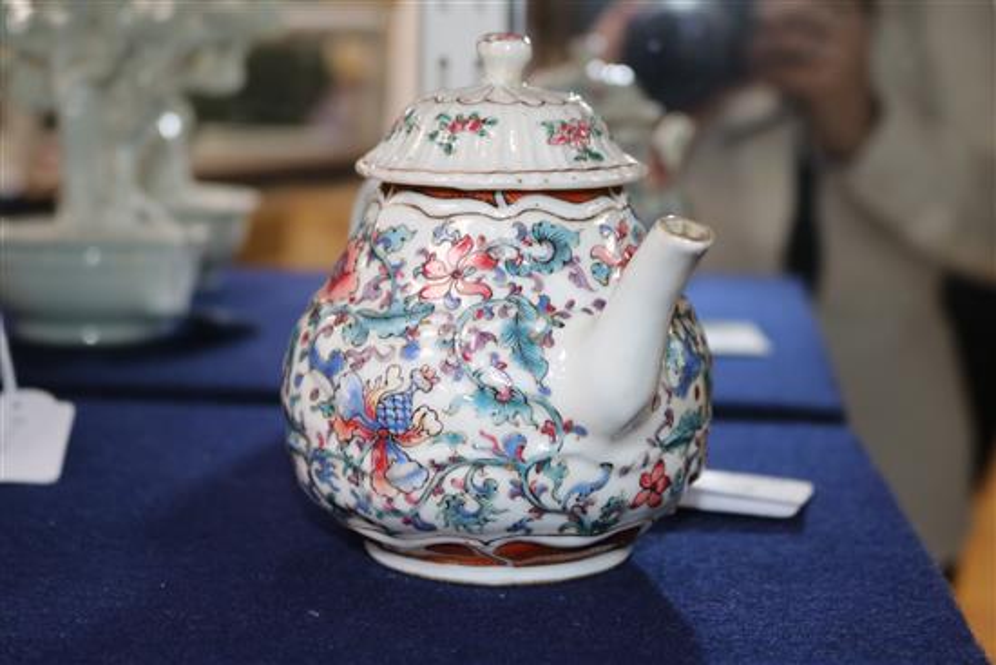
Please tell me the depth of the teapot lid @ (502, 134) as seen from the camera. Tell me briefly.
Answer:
Depth: 593 mm.
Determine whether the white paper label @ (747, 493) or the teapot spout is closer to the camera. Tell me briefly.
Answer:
The teapot spout, by the look of it.
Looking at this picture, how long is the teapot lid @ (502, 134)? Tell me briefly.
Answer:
72 mm end to end.
